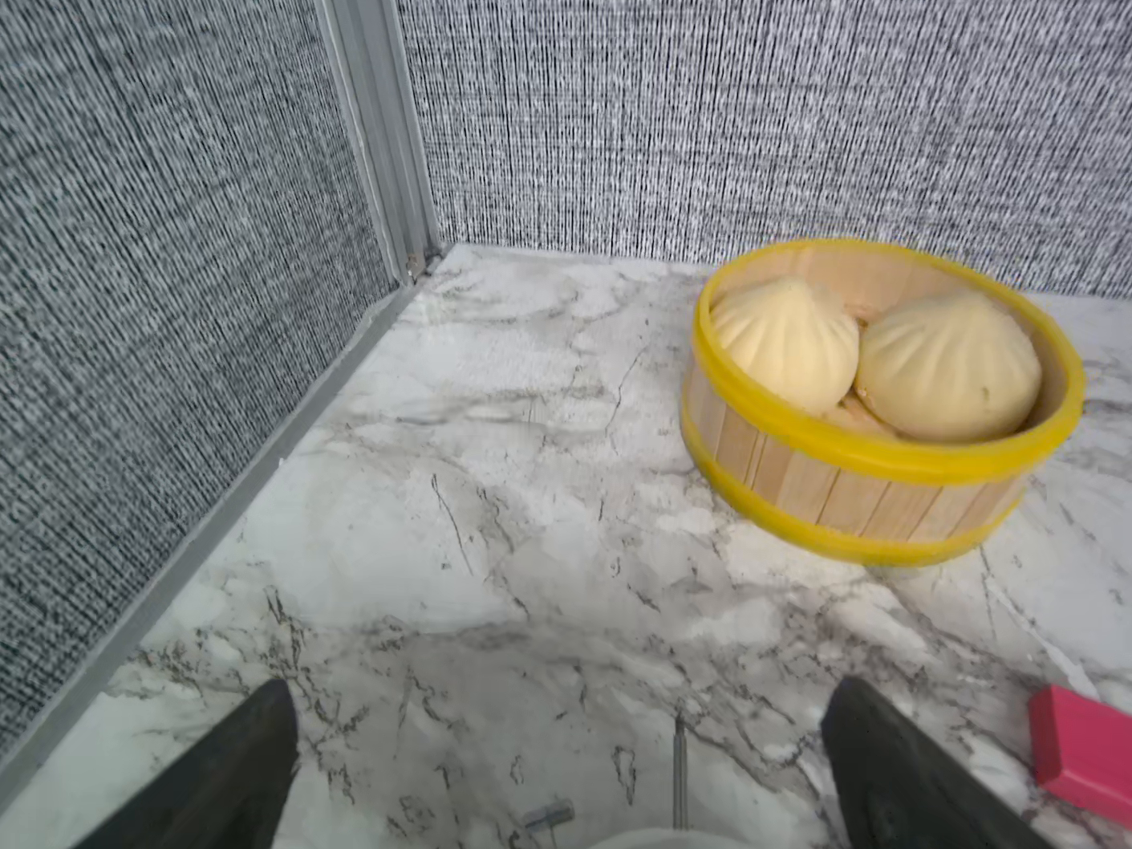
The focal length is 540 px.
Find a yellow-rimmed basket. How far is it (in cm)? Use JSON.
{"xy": [866, 498], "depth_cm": 21.6}
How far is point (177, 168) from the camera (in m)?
0.30
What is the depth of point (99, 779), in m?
0.20
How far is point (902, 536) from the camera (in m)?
0.22
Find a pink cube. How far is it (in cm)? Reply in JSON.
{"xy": [1102, 756], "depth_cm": 17.3}
